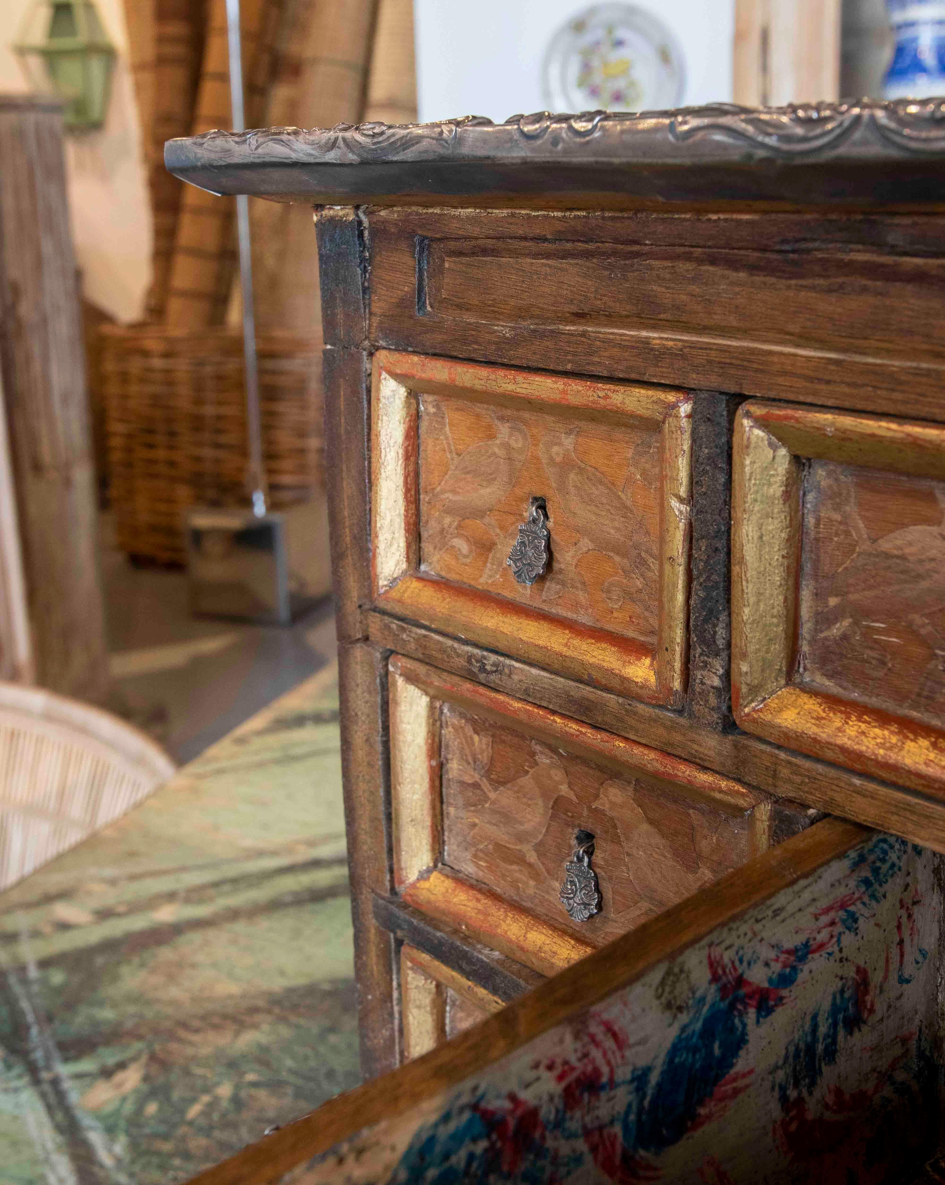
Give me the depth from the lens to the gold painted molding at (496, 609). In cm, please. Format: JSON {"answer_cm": 84.9}
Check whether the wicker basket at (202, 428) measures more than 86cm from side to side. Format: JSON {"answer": false}
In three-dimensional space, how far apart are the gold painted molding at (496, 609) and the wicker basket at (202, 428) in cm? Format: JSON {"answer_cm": 233.3}
